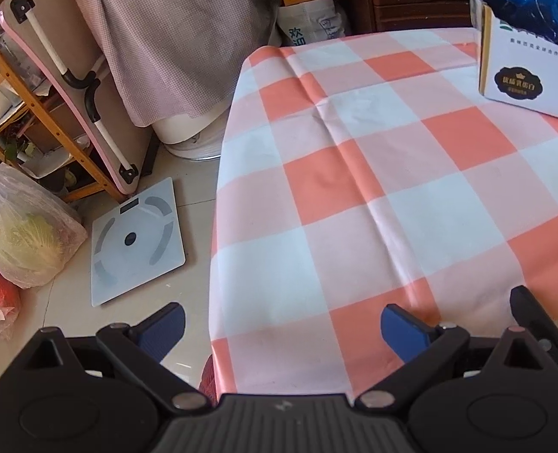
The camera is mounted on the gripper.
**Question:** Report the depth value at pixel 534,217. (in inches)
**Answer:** Roughly 6 in.

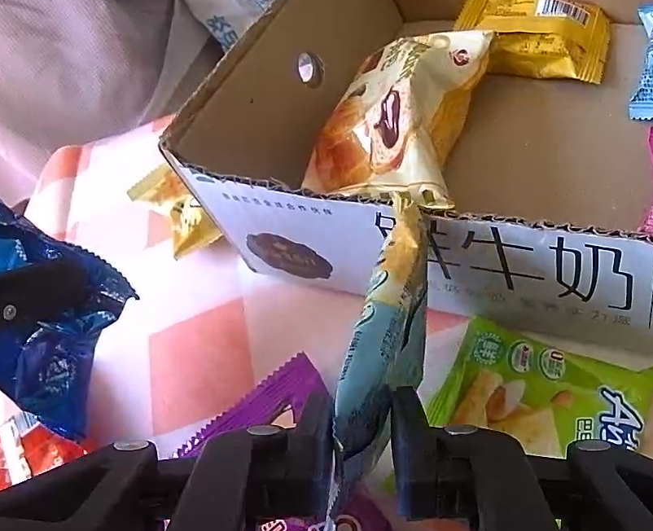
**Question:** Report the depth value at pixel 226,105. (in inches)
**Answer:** Roughly 10 in.

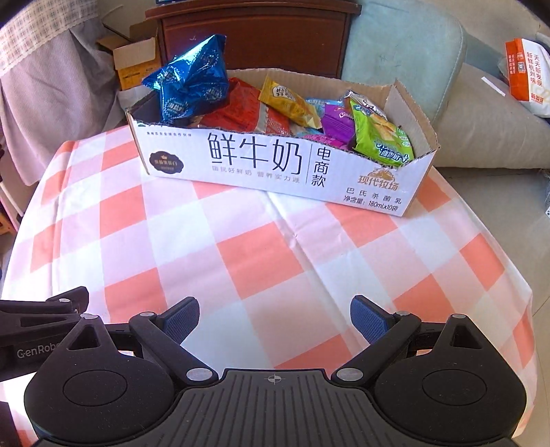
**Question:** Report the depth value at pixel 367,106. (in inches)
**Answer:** Roughly 10 in.

